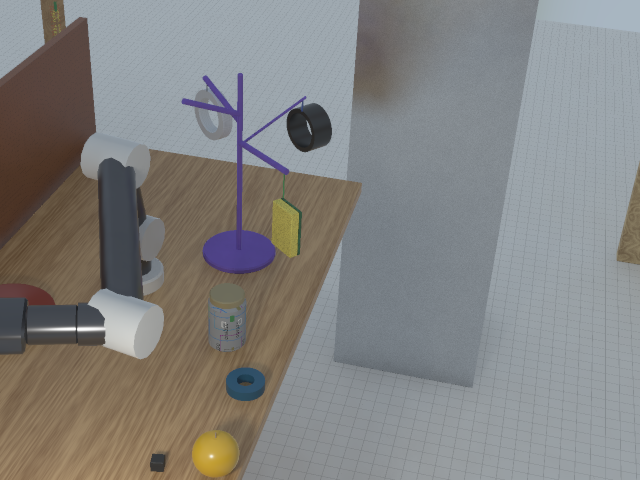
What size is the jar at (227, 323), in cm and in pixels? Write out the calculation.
Actual size ≈ 12.9 cm
Endpoints: (227, 283), (227, 351)
Size in the image = 351 − 283 = 68 px
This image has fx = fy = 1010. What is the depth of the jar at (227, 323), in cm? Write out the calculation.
Distance from the camera = focal length × actual size / size in the image = 1010 × 12.9 / 68 = 191.6 cm
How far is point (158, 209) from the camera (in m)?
2.341
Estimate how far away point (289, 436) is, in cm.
285.8
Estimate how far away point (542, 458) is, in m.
2.833
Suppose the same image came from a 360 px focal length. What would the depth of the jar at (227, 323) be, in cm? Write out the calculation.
Distance from the camera = focal length × actual size / size in the image = 360 × 12.9 / 68 = 68.3 cm
